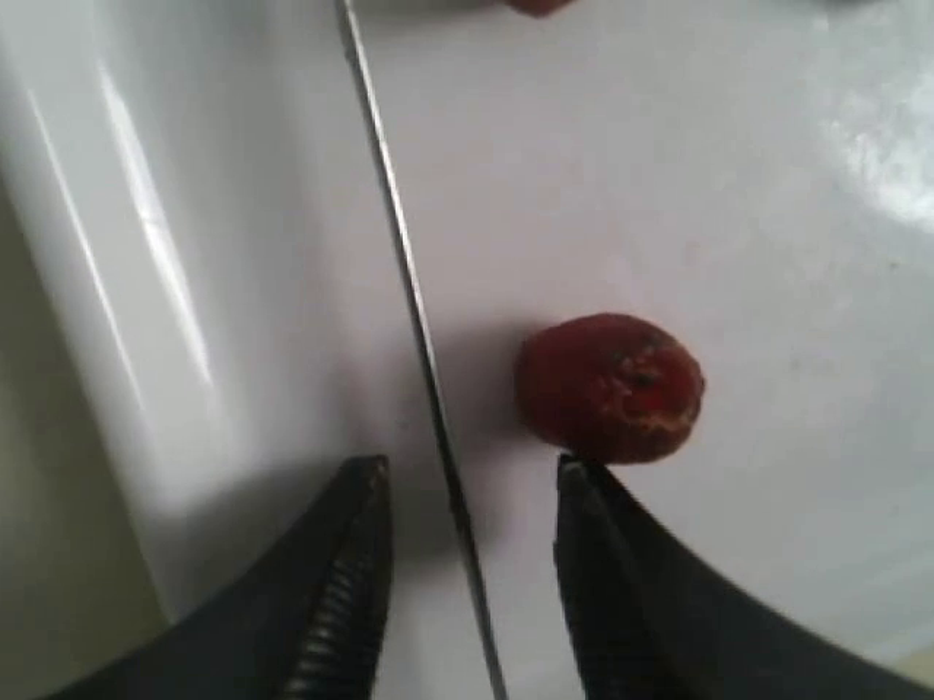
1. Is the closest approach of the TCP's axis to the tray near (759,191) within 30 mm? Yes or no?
No.
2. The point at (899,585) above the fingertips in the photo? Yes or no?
No.
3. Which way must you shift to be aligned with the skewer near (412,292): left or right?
Left.
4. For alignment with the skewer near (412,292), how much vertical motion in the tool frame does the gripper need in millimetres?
Up 34 mm.
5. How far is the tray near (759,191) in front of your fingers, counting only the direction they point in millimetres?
29 mm.
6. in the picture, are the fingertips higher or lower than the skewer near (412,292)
Lower.
